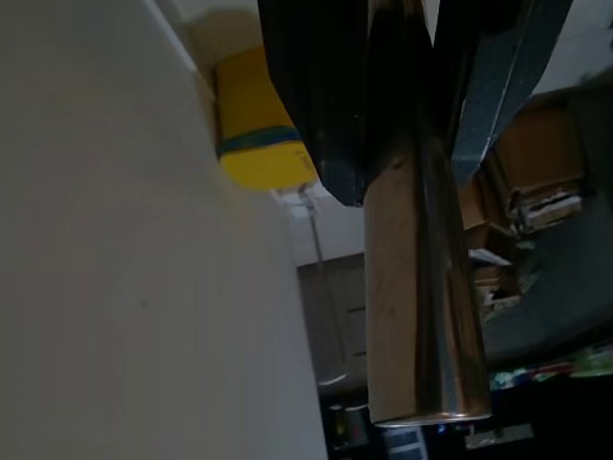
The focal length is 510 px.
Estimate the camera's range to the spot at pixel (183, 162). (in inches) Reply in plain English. The distance between the lens and the spot at pixel (183, 162) is 34.4 in.
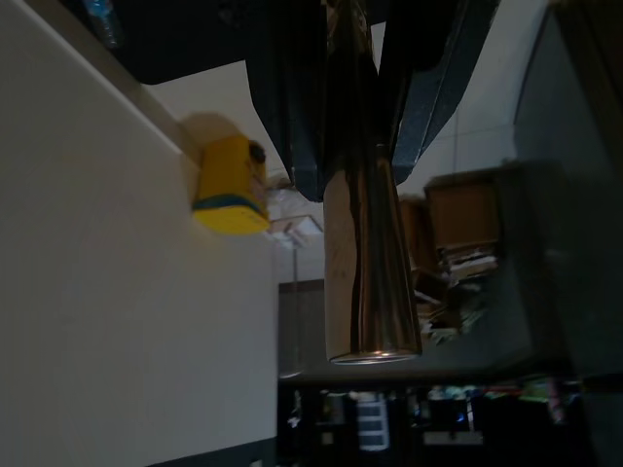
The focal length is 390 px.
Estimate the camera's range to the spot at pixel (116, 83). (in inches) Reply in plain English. The distance between the lens and the spot at pixel (116, 83) is 34.1 in.
